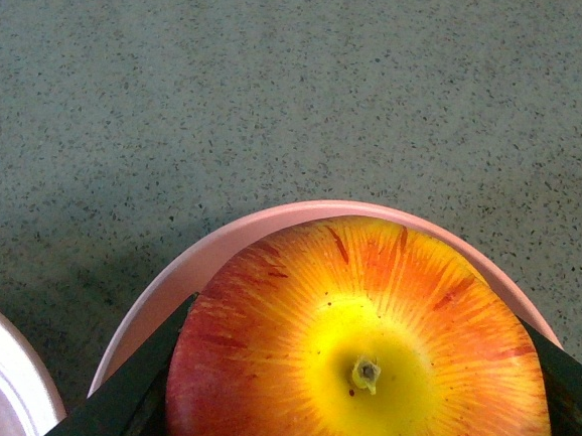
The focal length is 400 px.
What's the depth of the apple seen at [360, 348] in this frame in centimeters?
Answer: about 6.8 centimetres
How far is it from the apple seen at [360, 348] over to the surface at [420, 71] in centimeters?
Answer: about 21.9 centimetres
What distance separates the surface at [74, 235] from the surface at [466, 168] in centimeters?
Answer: about 19.7 centimetres
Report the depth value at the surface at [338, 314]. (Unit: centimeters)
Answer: about 6.9 centimetres
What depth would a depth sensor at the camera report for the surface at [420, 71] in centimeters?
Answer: about 24.4 centimetres
